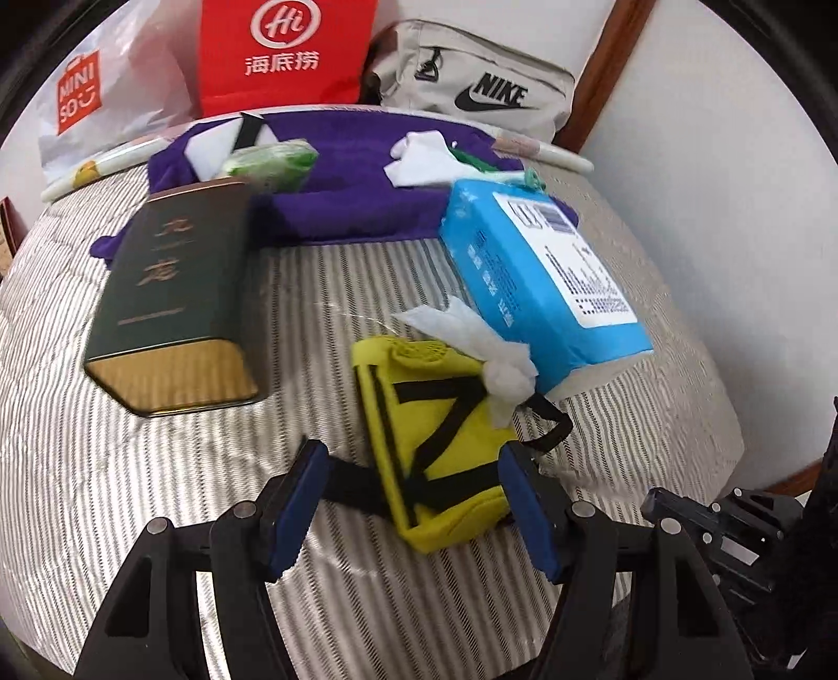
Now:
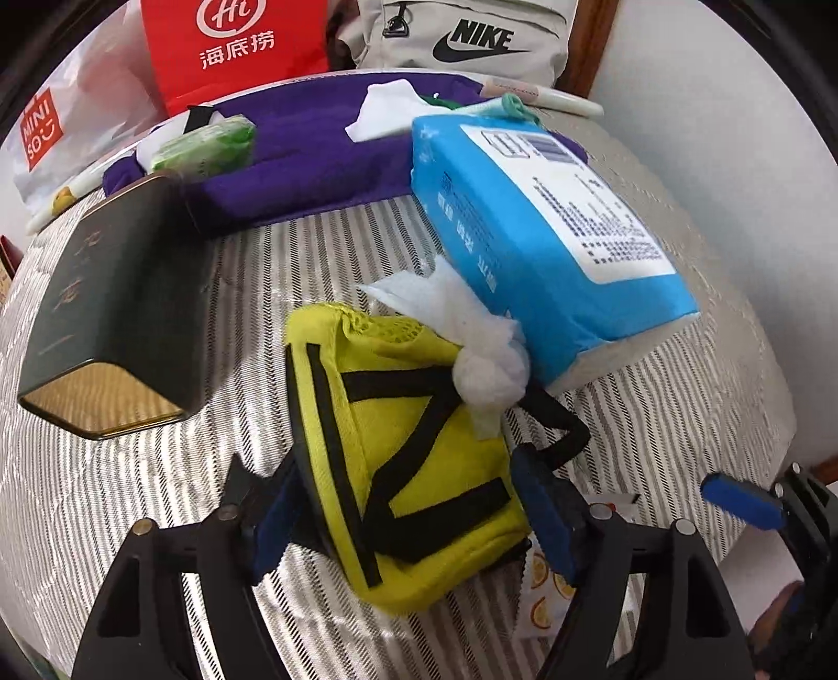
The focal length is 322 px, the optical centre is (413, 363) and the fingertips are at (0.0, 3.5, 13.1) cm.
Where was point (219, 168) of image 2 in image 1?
[282, 185]
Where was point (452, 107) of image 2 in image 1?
[481, 168]
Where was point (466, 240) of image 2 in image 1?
[490, 286]
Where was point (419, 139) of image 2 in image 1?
[459, 198]
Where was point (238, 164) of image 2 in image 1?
[296, 184]
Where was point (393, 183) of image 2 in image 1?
[425, 226]
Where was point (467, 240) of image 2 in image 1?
[492, 286]
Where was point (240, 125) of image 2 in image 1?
[306, 150]
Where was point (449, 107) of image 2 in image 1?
[477, 168]
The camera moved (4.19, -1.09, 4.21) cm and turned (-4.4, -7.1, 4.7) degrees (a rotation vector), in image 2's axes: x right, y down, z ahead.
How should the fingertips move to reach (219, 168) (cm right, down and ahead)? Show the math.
Same point in image 1: (282, 185)
Lens distortion: too large to triangulate
Estimated depth ≈ 14.9 cm
Right of the camera ≈ -12.3 cm
Down from the camera ≈ -12.4 cm
From the fingertips = (right, down, depth) − fingertips = (-12.3, -12.4, 14.9) − (0.0, 3.5, 13.1) = (-12.3, -15.9, 1.8) cm
If I closed now, would that point be between the fingertips? no
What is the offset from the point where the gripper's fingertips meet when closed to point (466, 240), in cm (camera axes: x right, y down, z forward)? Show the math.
Same point in image 1: (490, 286)
Lens distortion: small
With the camera's turn undone = (490, 286) rotated by (4.4, 7.1, -4.7) degrees = (528, 248)
Disparity in x = 528 − 466 = 62 px
Pixels from centre = 528 − 413 = 115 px
Depth = (focal length × move right − pixels from centre × move ahead) / disparity = (322 × 4.19 − 115 × 4.21) / 62 = (1349.18 − 484.15) / 62 = 865.03 / 62 = 14.0 cm
Right of the camera ≈ 2.4 cm
Down from the camera ≈ -5.7 cm
From the fingertips = (right, down, depth) − fingertips = (2.4, -5.7, 14.0) − (0.0, 3.5, 13.1) = (2.4, -9.2, 0.9) cm
If I closed now, would that point be between the fingertips? no
